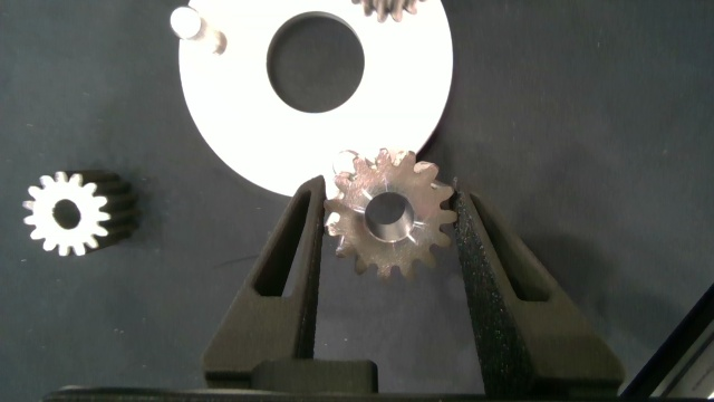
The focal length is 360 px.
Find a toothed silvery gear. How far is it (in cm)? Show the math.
Pixel: (83, 210)
Edges: (78, 172), (82, 255)
Apparent span = sqrt((82 - 78)^2 + (255 - 172)^2) = 83 px
Real span: about 4.0 cm
Distance = focal length * real span / apparent span = 360 * 4.0 / 83 = 17.3 cm
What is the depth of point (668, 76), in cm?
18.6
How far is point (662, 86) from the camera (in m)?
0.187
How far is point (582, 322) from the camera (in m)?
0.072
